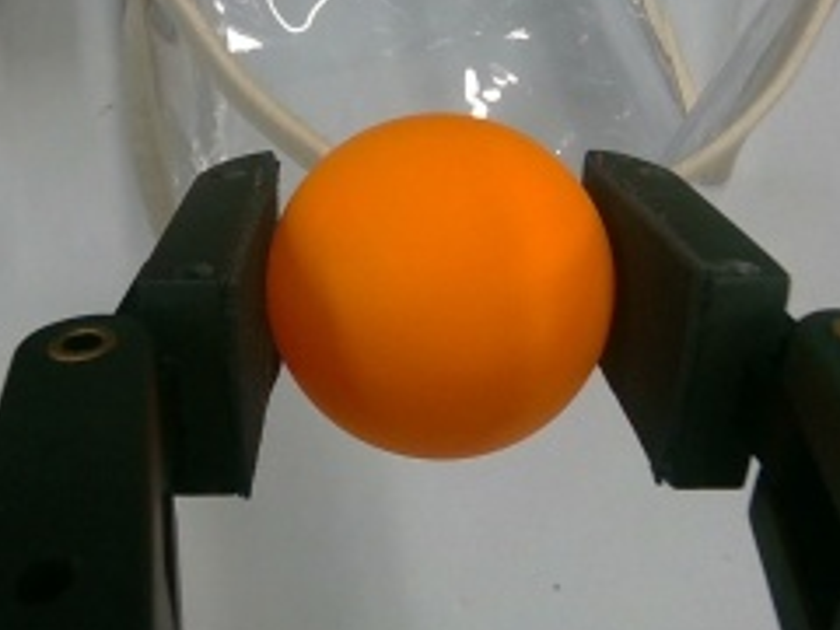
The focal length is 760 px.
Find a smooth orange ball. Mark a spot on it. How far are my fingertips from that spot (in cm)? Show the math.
Where the fingertips would meet: at (436, 275), depth ≈ 11.2 cm
Smooth orange ball: at (442, 274), depth ≈ 8.5 cm
Forward = object depth − fingertip depth = 8.5 − 11.2 = -2.7 cm
Right of the fingertips ≈ -0.2 cm
Down from the fingertips ≈ -0.2 cm
Distance = √(forward² + right² + down²) = √((-2.7)² + (-0.2)² + (-0.2)²) = 2.7 cm
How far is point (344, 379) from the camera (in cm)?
8.9
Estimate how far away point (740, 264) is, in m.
0.076
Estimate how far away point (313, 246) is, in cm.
9.0
